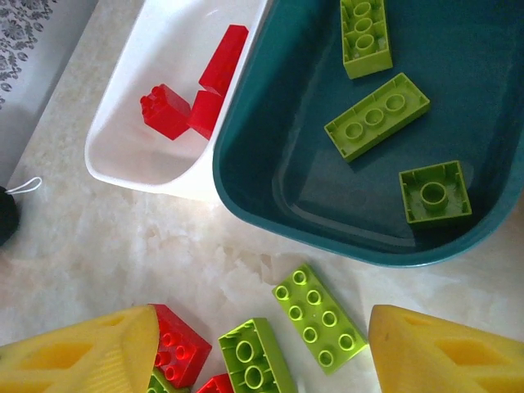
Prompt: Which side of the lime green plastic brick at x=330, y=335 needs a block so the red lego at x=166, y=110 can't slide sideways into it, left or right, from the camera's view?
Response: Left

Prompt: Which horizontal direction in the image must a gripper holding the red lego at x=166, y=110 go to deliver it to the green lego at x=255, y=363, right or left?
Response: Right

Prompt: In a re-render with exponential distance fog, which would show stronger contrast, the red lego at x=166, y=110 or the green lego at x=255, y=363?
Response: The green lego

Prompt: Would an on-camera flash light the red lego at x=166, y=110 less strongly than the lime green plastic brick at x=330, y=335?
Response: Yes

